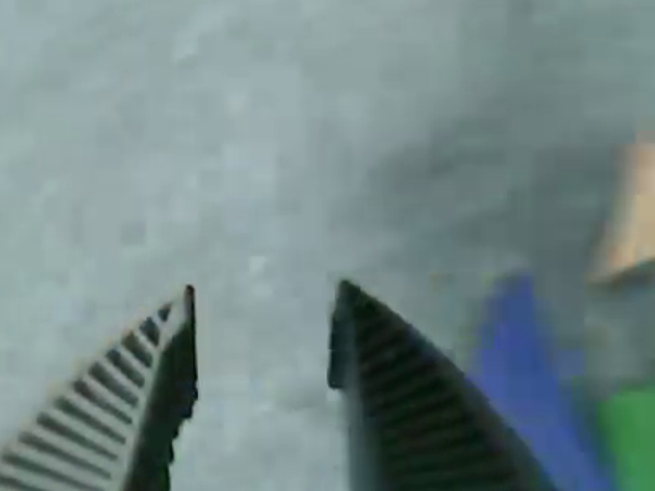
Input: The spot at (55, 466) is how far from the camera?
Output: 3.4 inches
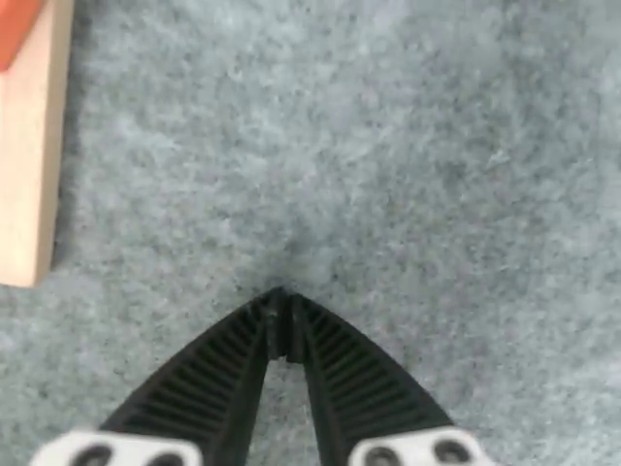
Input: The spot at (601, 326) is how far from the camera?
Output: 5.0 inches
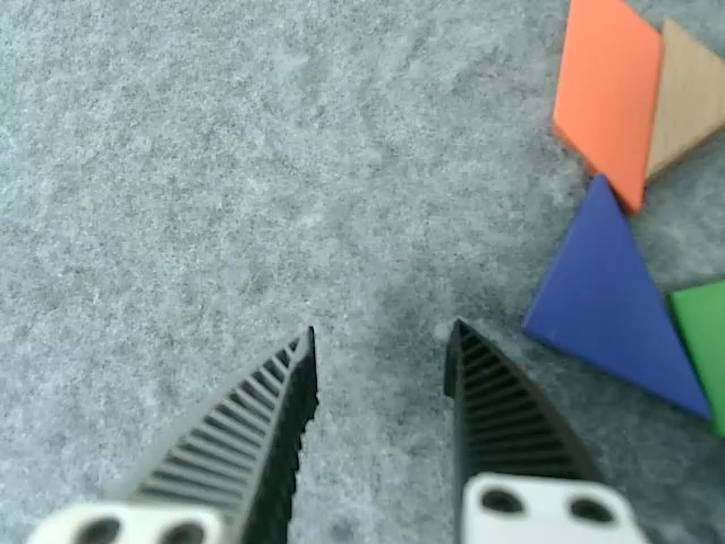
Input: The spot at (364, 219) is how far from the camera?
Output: 6.3 inches
